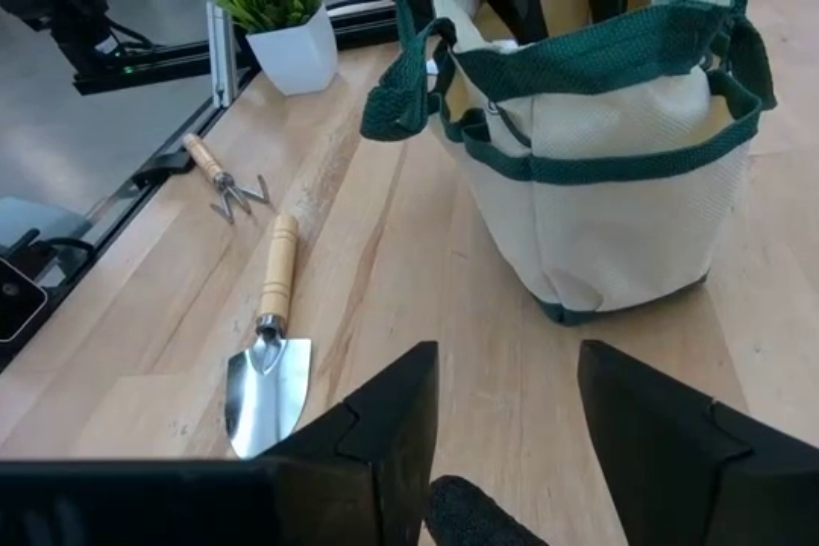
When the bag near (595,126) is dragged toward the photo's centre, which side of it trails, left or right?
Right.

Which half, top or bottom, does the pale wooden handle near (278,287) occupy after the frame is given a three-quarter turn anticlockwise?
Top.

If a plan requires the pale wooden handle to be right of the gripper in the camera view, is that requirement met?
No.

